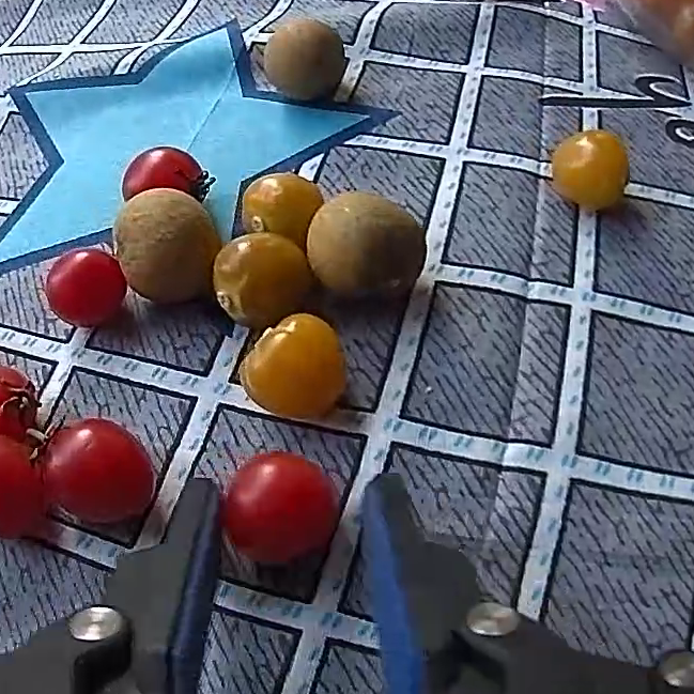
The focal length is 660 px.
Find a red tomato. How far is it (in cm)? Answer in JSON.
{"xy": [279, 505], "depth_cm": 11.4}
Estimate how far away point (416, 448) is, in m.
0.133
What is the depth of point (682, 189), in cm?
16.2
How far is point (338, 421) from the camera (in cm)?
14.0
